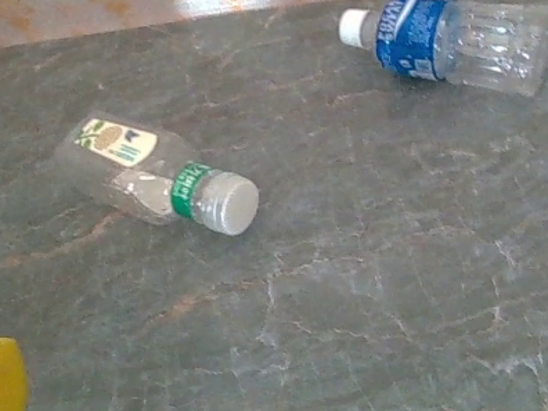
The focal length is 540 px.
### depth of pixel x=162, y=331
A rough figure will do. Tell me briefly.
14 inches or so.

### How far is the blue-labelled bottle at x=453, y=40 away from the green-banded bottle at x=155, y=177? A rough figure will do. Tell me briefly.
The distance is about 9 inches.

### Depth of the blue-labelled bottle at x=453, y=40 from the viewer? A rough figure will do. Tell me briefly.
I'd say 15 inches.

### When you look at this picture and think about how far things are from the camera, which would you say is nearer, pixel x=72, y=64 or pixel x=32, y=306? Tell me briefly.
Pixel x=32, y=306 sits closer.

